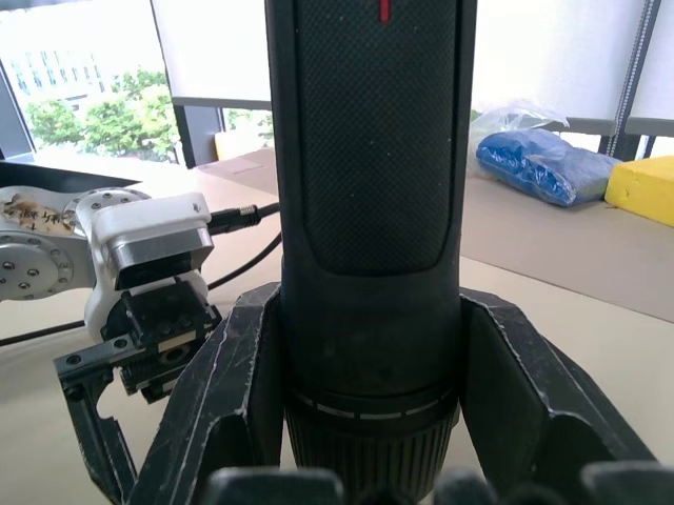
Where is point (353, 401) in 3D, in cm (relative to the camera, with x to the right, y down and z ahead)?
(0.3, 2.8, 7.5)

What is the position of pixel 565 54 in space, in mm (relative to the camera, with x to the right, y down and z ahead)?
(403, -341, 723)

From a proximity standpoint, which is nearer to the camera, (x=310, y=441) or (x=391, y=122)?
(x=391, y=122)

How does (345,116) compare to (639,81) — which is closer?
(345,116)

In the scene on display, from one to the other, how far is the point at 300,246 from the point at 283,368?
0.028 m

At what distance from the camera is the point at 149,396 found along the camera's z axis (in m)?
0.201

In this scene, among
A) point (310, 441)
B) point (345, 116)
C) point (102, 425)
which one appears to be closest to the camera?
point (345, 116)

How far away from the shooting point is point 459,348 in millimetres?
82

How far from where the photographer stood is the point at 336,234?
6.6 cm

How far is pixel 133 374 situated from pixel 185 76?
129.7 cm

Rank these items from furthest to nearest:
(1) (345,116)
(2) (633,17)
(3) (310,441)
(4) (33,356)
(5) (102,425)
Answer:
(2) (633,17), (4) (33,356), (5) (102,425), (3) (310,441), (1) (345,116)

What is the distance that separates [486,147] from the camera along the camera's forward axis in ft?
1.844

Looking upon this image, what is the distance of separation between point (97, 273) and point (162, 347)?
0.047m

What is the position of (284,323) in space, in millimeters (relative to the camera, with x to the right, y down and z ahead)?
(-10, 15, 79)

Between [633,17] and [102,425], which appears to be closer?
[102,425]

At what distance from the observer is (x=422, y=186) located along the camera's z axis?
6.5 centimetres

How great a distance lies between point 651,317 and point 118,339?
0.340 m

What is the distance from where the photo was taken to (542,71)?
2.462ft

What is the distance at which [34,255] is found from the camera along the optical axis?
22.8cm

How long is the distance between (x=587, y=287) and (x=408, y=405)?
0.312 metres

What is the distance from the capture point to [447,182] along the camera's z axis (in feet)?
0.221

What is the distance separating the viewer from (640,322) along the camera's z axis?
0.932 feet

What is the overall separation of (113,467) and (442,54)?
0.563 feet
